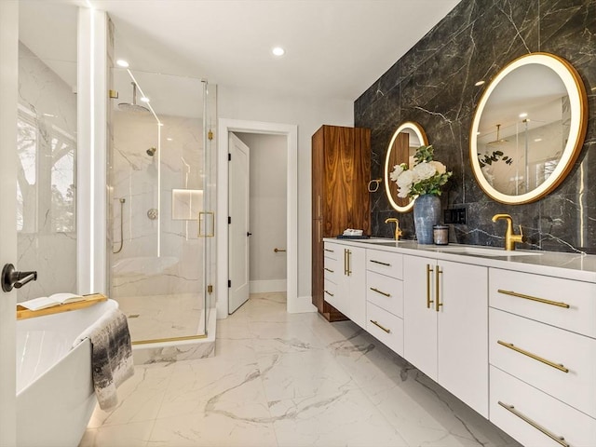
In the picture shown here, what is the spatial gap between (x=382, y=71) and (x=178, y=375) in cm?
321

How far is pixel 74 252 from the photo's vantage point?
2205mm

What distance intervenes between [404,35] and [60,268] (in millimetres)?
3265

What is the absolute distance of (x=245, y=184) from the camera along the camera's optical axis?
12.8 ft

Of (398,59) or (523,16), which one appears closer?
(523,16)

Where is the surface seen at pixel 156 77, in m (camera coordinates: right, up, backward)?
(-1.34, 1.39, -2.81)

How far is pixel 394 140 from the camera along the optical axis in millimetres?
2840

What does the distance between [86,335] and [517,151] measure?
2306mm

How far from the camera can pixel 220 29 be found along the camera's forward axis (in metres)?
2.33

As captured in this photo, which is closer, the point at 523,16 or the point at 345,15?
the point at 523,16

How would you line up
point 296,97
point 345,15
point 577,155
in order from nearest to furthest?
point 577,155 → point 345,15 → point 296,97

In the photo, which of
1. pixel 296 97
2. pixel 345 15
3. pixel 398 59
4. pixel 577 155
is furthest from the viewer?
pixel 296 97

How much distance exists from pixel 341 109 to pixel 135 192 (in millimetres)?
2532

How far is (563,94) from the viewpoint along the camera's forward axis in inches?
55.1

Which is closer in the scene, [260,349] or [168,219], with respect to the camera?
[260,349]

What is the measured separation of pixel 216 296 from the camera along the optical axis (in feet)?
10.8

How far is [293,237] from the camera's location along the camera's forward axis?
3.45 metres

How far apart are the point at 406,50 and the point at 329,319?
2.66 metres

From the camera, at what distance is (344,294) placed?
2611 millimetres

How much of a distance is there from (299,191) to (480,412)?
2.68 metres

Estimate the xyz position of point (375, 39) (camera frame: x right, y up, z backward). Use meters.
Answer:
(0.64, 1.52, -2.45)

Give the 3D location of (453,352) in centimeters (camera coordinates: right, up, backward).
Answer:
(70, -58, -133)

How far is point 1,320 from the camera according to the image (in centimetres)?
67
